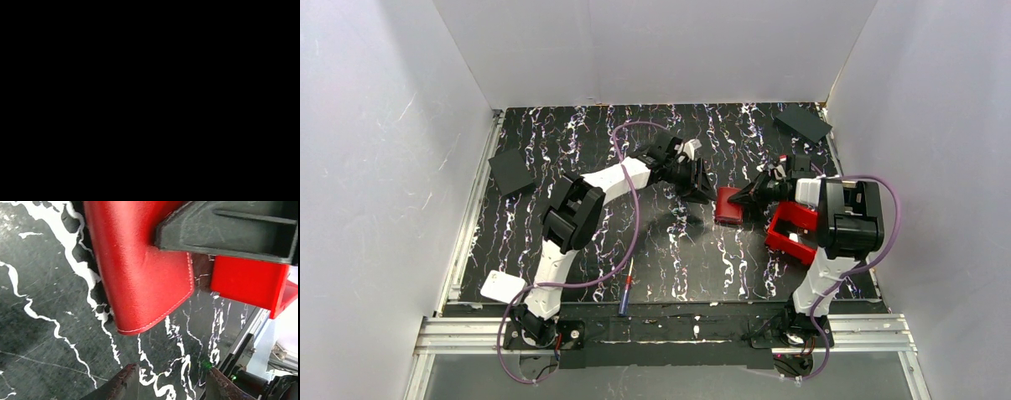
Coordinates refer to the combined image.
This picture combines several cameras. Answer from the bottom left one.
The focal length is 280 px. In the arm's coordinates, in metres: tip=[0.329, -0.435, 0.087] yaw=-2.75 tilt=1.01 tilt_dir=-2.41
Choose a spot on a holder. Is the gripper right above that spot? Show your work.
Holder: pixel (139, 250)
Spot straight below the gripper: (81, 331)
Error right in the image ≈ 0.030 m
Error up in the image ≈ 0.048 m
Image right, in the arm's axes = (cos(yaw), sin(yaw)) = (cos(-2.75), sin(-2.75)) = (-0.924, -0.382)
Image up, in the arm's axes = (-sin(yaw), cos(yaw)) = (0.382, -0.924)
Move = error right · image right + error up · image up = 0.030 · (-0.924, -0.382) + 0.048 · (0.382, -0.924) = (-0.009, -0.056) m
Goal = tip + move = (0.329, -0.435) + (-0.009, -0.056) = (0.320, -0.491) m
Length of the move = √((-0.009)² + (-0.056)²) = 0.057 m
Lined up (within 0.02 m)? 0.057 ≥ 0.02, so no
